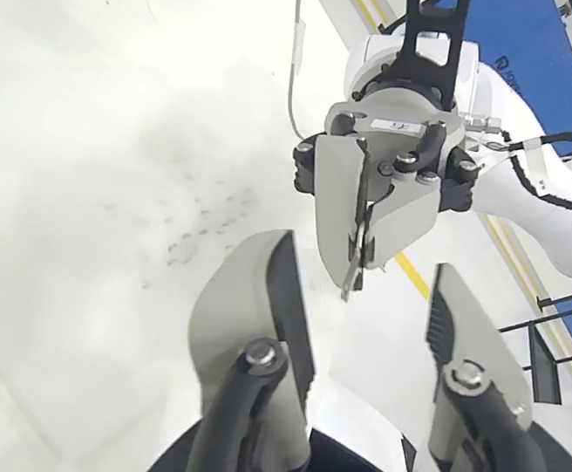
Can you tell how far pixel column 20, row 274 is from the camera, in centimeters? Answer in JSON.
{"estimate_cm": 22.4}

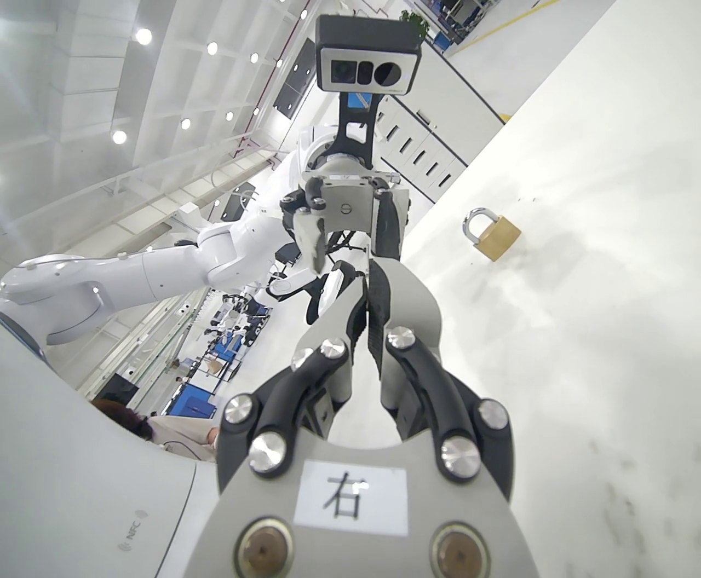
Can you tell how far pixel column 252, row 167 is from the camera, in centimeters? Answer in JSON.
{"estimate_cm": 574.1}

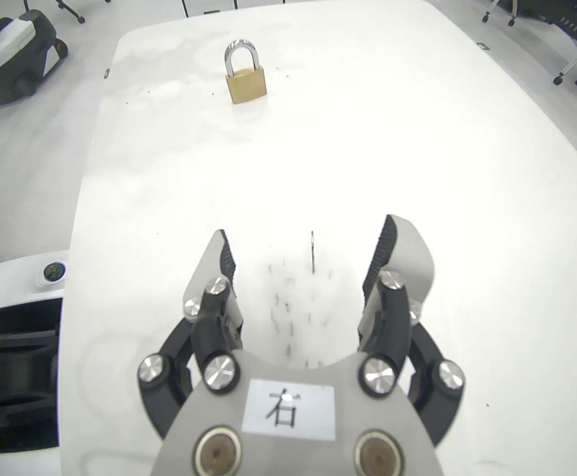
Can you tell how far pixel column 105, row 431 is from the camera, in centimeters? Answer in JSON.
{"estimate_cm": 12.9}

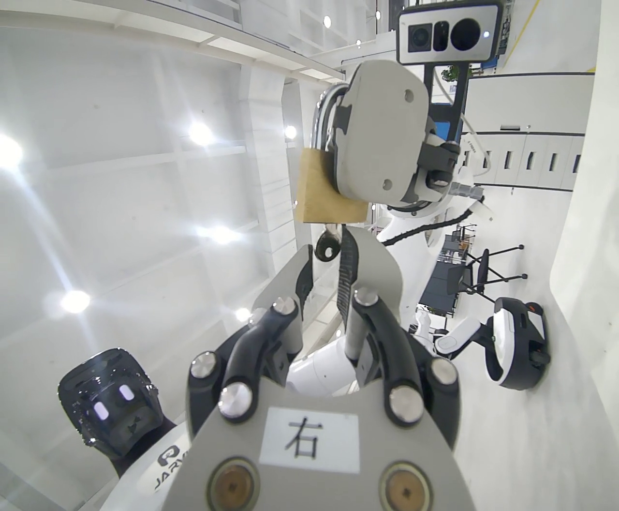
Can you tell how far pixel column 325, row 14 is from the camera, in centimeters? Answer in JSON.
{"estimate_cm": 473.4}

